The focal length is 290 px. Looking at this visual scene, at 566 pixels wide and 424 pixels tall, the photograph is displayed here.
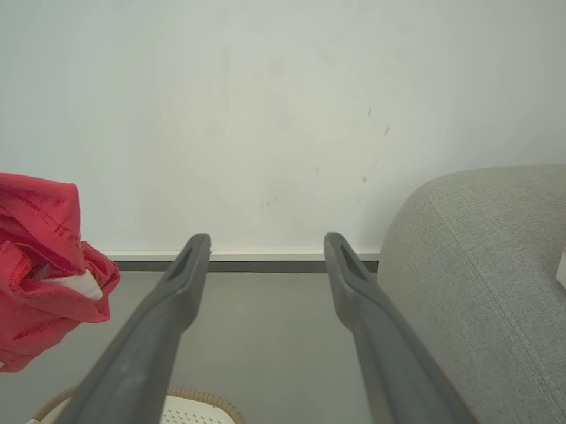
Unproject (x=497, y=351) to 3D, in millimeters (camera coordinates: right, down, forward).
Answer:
(167, 108, 212)

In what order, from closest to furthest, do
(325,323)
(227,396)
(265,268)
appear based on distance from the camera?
(227,396)
(325,323)
(265,268)

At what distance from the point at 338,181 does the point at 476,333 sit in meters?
0.370

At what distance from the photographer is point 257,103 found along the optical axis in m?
0.501

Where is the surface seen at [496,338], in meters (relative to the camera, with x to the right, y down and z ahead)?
(0.169, 0.100, 0.217)

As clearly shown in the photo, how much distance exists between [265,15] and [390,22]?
180 mm

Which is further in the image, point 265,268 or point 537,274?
point 265,268

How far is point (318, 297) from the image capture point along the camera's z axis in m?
0.638

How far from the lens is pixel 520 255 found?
0.249 meters

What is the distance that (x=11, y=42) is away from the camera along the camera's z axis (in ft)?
1.596

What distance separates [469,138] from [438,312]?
35.1cm

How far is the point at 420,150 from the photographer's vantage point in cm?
51.4

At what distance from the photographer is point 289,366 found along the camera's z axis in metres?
0.514

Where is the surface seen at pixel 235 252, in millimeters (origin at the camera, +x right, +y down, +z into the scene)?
(-113, 95, 677)

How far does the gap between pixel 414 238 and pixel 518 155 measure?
31.1 centimetres

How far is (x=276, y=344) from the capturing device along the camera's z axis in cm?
55.2

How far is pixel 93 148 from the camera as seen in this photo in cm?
57.8

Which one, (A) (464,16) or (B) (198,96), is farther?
(B) (198,96)

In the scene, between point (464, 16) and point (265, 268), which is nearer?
point (464, 16)

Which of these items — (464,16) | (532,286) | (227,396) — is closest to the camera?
(532,286)

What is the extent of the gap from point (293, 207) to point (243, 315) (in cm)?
26.3

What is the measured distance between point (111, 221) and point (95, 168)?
0.138 meters

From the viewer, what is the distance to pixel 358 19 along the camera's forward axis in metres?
0.426
